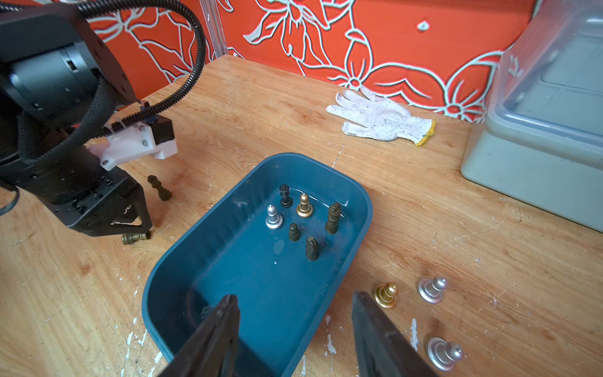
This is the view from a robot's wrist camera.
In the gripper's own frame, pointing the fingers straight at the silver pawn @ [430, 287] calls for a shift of 6.0 in right and 4.6 in down.
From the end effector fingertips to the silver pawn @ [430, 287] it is 8.6 in.
